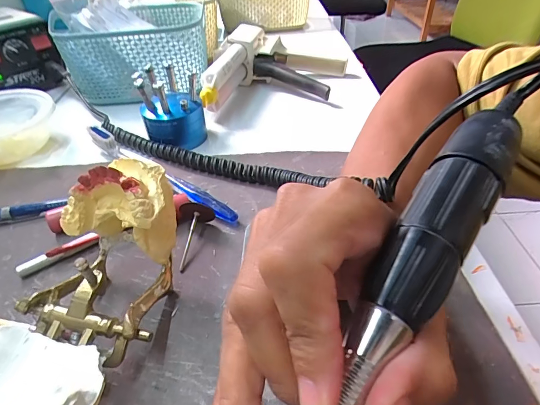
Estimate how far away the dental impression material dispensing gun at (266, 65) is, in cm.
44.1
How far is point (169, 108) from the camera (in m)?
0.320
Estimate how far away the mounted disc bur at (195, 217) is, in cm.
25.1
